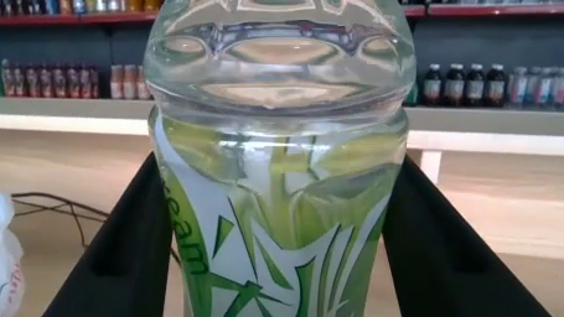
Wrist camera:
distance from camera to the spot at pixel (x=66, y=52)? Relative to the camera, the spot at pixel (x=66, y=52) sits at a depth of 79 in.
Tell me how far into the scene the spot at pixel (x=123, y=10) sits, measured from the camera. From where the picture was taken, the spot at pixel (x=123, y=10) is about 73 in away.
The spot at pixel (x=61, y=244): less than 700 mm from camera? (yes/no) Yes.
